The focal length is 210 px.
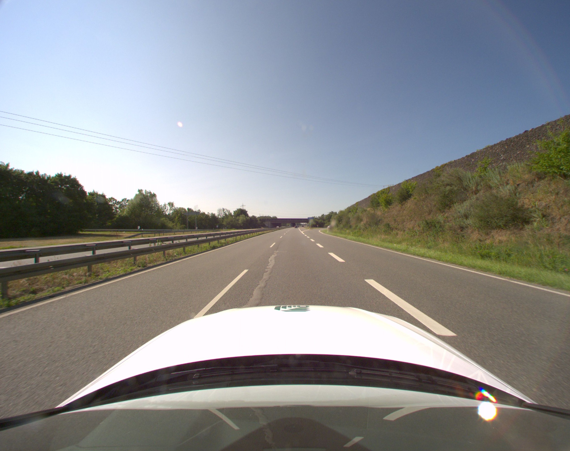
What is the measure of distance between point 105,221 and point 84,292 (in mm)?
72421

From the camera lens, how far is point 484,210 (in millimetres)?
11417

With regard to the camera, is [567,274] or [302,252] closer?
[567,274]

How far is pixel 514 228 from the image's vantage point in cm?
1015

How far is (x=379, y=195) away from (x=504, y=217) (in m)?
22.0

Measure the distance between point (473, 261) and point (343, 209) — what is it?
5271 cm

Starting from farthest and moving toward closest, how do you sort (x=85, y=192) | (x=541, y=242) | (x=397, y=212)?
1. (x=85, y=192)
2. (x=397, y=212)
3. (x=541, y=242)

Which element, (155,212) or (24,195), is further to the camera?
(155,212)

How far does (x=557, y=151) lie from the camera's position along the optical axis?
991 cm

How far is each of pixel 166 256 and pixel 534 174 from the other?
1920 cm

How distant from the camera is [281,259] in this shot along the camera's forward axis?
9.84 m

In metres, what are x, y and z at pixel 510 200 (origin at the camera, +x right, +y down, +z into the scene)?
(10.69, -1.13, 10.29)

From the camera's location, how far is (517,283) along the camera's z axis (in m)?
5.67

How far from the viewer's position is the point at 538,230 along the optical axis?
9.22 metres

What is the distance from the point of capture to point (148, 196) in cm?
6400

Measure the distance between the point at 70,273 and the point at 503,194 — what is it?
20427 mm

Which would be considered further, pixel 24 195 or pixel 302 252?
pixel 24 195

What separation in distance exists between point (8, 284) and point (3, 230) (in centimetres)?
3824

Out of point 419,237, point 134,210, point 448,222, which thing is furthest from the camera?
point 134,210

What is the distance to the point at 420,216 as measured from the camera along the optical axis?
62.4ft

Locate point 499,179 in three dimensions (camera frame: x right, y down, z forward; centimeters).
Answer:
(1260, -264, 1274)

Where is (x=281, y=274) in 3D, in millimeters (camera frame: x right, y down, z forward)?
(-239, 1575, 6717)

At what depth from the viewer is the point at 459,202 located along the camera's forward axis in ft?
51.0
